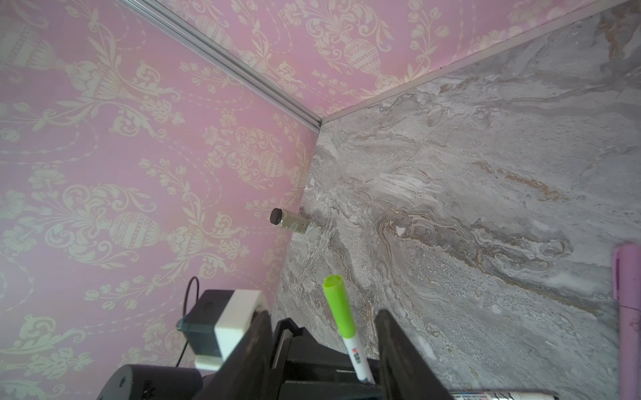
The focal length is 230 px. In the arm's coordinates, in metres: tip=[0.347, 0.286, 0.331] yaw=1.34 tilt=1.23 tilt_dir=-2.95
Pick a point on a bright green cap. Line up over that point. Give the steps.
Bright green cap: at (335, 290)
Spot straight below the gripper: (516, 337)
Error right in the picture ≈ -0.012 m
Error up in the picture ≈ 0.017 m
Picture right, in the arm's axes = (cos(yaw), sin(yaw)) = (cos(1.34), sin(1.34)) = (0.229, 0.973)
Picture up, in the arm's axes = (-sin(yaw), cos(yaw)) = (-0.973, 0.229)
Move = error right * picture right + error up * picture up = -0.012 * (0.229, 0.973) + 0.017 * (-0.973, 0.229) = (-0.019, -0.008) m
Target = tip + move = (0.347, 0.286) + (-0.019, -0.008) = (0.328, 0.278) m
Distance to move = sqrt((-0.019)^2 + (-0.008)^2) = 0.021 m
Lined up before the move (within 0.02 m)? 0.021 >= 0.02, so no
